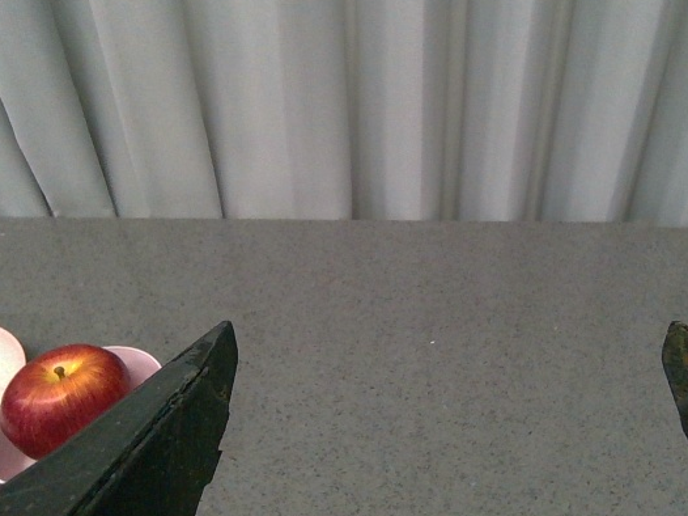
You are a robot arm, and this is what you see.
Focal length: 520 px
Side offset from my fingertips to the plate at (1, 460)?
Answer: left: 28.6 centimetres
Side offset from my fingertips to the apple?
Answer: left: 23.6 centimetres
If the gripper moves 30 centimetres in the direction it points, is it still short of the apple, or not? Answer yes or no.
Answer: no
In the wrist camera, up or down from the end effector centerline, how far is the plate at (1, 460)?
Answer: down: 26.0 centimetres
